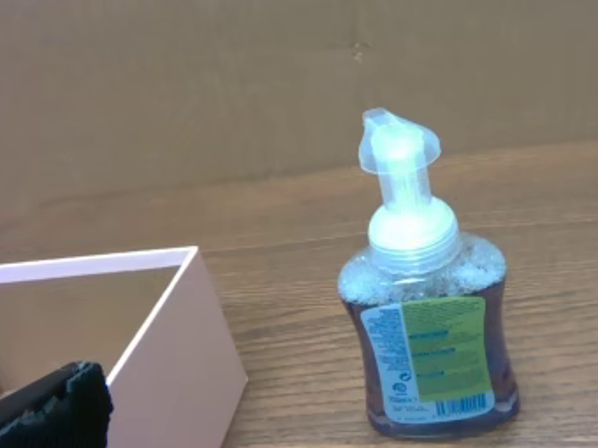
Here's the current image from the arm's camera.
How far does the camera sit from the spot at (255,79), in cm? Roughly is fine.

Roughly 61 cm from the viewpoint.

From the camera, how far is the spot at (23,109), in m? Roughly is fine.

It's 0.70 m away.

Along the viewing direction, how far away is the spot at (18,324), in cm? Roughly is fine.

40 cm, roughly.

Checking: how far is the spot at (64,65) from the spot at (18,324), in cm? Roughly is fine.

Approximately 36 cm.

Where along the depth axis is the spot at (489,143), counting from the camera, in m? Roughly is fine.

Its depth is about 0.59 m.

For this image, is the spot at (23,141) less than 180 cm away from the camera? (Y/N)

Y

